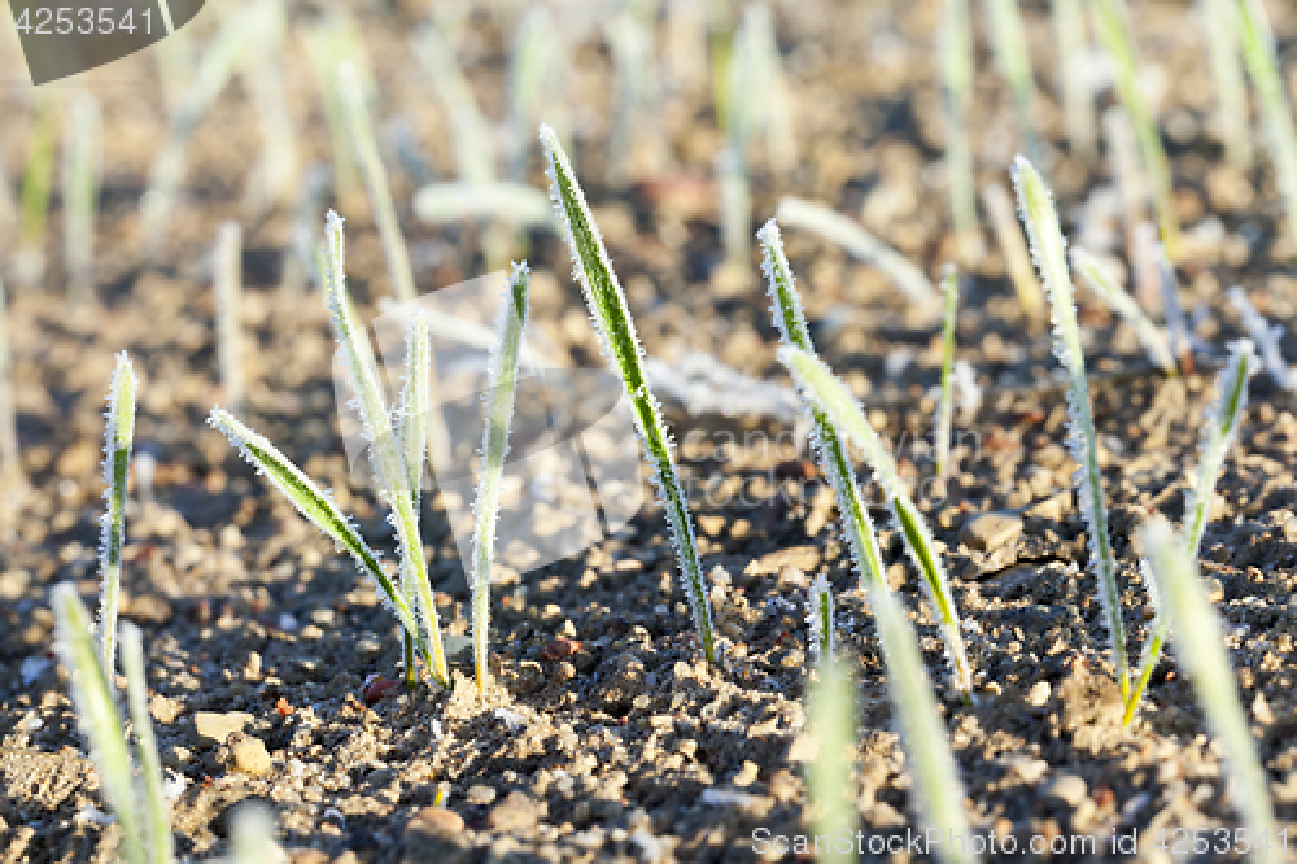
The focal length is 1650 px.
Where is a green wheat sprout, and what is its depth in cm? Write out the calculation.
Position in the image: (1080, 395)
Edge pixels: (1023, 156), (1127, 691)
Span in pixels = sqrt((1127 - 1023)^2 + (691 - 156)^2) = 545 px
True span: about 8.5 cm
Distance from the camera = focal length * true span / span in pixels = 1650 * 8.5 / 545 = 25.7 cm
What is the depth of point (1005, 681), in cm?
27.3
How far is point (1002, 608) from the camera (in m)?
0.292
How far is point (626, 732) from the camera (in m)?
0.278
